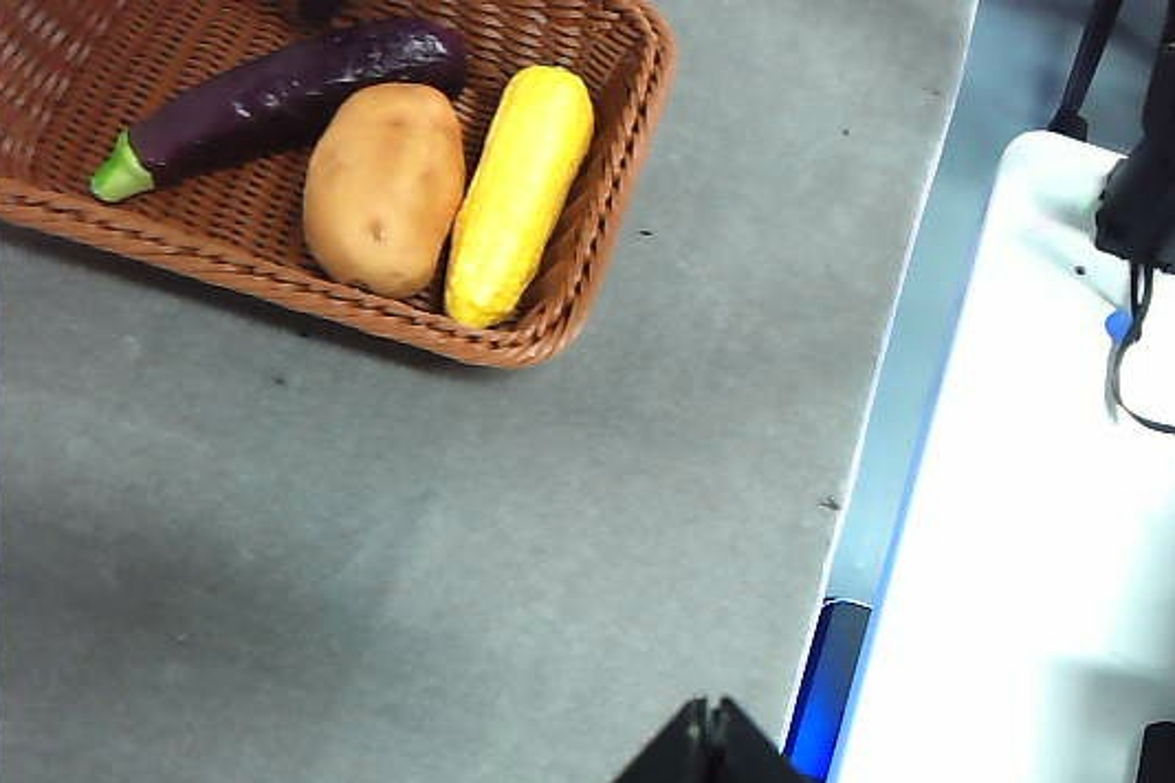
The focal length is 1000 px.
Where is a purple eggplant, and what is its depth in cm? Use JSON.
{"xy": [276, 100], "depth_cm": 43.0}
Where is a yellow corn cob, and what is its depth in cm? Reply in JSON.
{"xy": [544, 122], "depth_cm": 43.2}
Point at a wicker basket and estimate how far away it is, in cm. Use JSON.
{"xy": [84, 67], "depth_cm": 45.7}
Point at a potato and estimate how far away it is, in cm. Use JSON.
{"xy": [381, 196], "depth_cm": 40.3}
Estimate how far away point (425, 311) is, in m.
0.433
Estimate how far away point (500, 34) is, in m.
0.486
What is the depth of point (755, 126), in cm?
51.7
